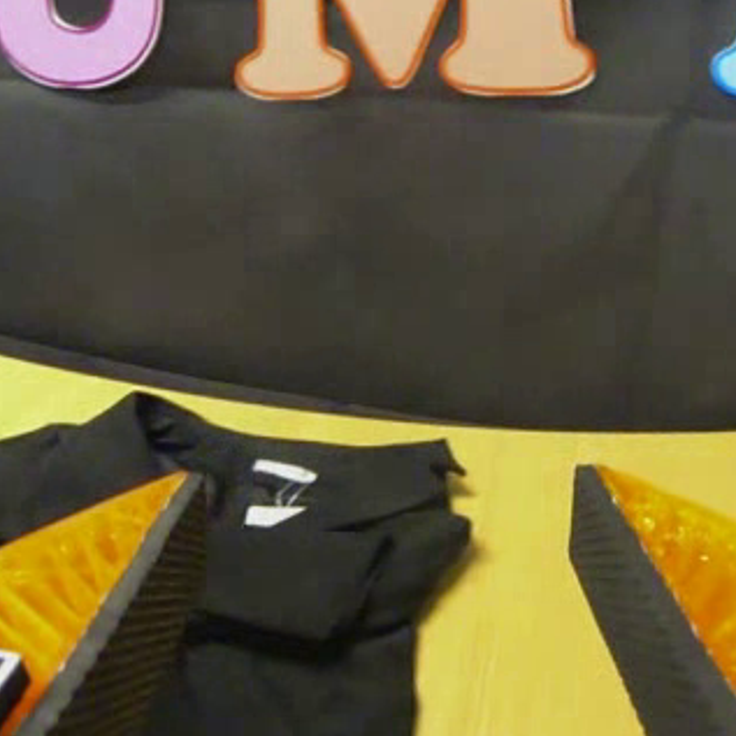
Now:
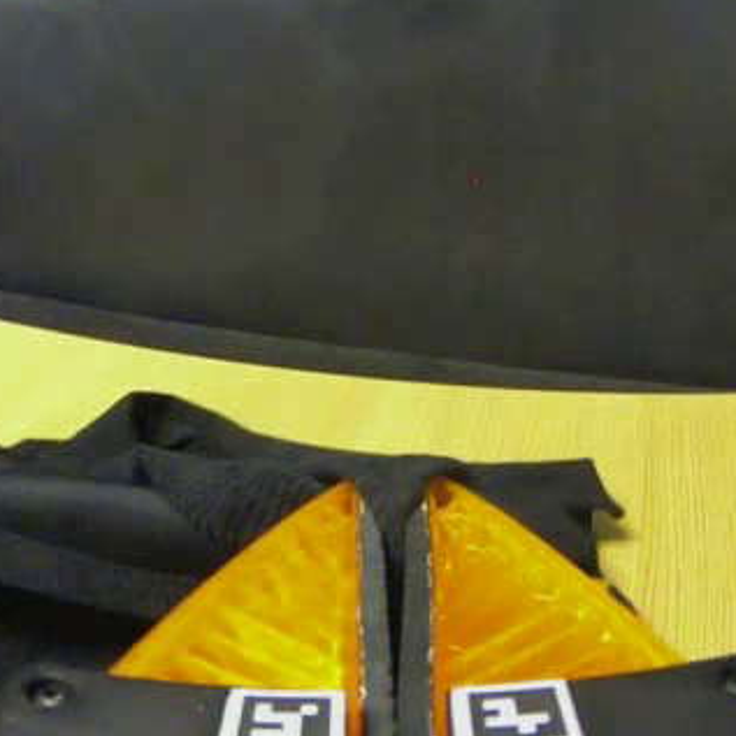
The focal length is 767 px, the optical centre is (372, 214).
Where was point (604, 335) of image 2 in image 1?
[462, 386]
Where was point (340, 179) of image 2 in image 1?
[276, 261]
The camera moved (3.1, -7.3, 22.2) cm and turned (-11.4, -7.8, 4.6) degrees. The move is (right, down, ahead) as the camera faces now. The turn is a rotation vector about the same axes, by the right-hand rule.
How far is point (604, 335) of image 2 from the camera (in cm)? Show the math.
Same point in image 1: (462, 386)
Lens distortion: too large to triangulate
Depth: about 58.3 cm
